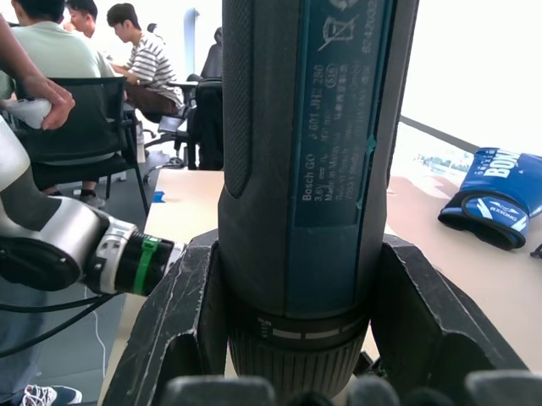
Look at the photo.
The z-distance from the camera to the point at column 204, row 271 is 6.6 centimeters.
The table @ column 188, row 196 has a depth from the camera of 57.2 centimeters.
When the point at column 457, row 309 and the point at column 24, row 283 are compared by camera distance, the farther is the point at column 24, row 283.
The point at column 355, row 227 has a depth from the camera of 6.4 centimeters.
